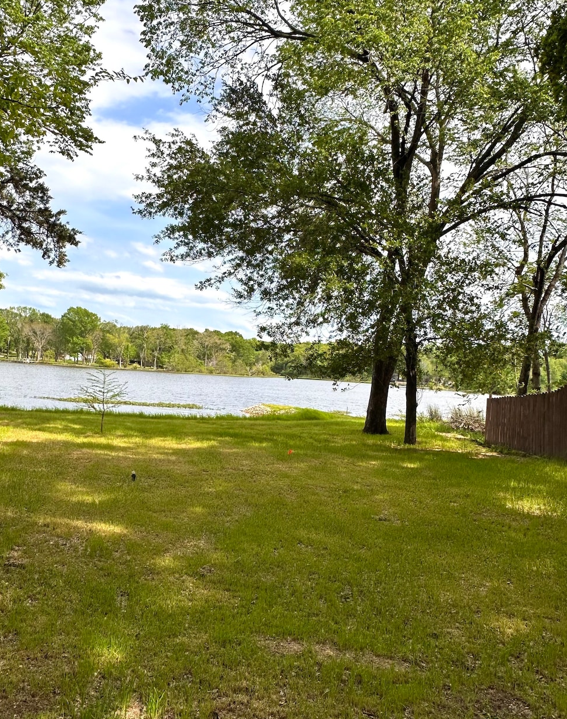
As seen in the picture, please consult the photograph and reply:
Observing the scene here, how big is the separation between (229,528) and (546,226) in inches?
649

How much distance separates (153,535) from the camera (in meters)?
5.10

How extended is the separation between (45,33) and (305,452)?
497 inches

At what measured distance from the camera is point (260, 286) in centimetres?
1338

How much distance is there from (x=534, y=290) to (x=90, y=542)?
1670cm

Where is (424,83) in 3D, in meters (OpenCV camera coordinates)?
(3.44, -6.79, 11.83)

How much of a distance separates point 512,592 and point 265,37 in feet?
48.4

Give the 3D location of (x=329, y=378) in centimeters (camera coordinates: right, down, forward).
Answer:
(121, 50, 1315)

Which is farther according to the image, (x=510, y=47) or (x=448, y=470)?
(x=510, y=47)

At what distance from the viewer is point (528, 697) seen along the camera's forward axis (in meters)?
2.97

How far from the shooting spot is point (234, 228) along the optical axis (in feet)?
40.4

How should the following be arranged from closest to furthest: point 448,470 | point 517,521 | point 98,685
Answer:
point 98,685
point 517,521
point 448,470

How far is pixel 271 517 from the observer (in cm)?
600

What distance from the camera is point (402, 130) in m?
14.4

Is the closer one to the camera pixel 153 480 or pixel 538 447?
pixel 153 480

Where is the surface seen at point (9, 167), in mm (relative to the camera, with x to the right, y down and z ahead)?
(-7148, -4998, 12051)

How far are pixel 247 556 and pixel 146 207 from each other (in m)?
11.1

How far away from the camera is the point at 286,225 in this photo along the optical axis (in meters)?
12.2

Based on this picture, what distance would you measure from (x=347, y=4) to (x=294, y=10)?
12.0 feet

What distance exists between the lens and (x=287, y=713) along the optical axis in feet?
8.65

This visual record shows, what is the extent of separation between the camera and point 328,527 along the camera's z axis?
580 centimetres

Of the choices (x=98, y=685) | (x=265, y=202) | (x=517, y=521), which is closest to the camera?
(x=98, y=685)

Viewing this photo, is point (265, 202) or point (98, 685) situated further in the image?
point (265, 202)
